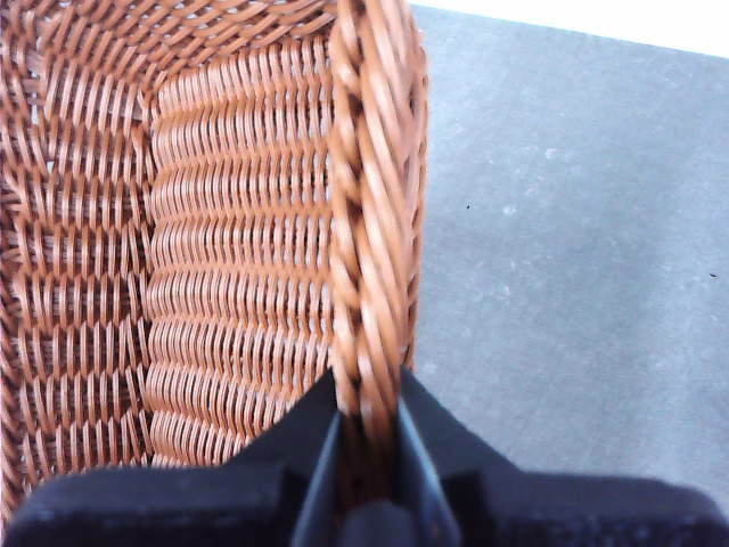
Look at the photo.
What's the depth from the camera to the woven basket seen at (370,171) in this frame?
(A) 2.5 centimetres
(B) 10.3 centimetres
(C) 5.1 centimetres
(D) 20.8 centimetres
B
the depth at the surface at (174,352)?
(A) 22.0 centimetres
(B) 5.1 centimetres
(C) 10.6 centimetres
A
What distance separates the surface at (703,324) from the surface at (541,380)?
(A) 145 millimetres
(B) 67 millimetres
A
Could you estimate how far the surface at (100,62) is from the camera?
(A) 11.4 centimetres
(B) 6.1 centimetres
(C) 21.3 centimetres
C
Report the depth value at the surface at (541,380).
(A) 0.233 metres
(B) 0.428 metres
B
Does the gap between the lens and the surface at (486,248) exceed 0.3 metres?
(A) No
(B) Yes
B
